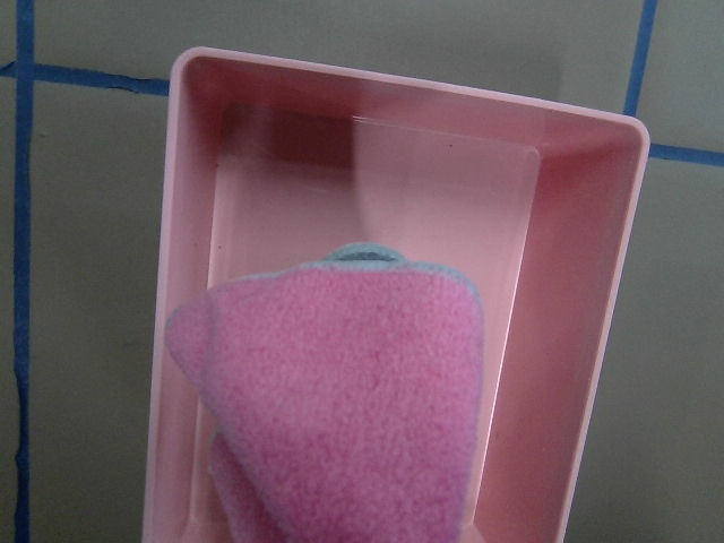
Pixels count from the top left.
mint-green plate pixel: no mint-green plate in this image
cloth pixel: (352, 397)
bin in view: yep
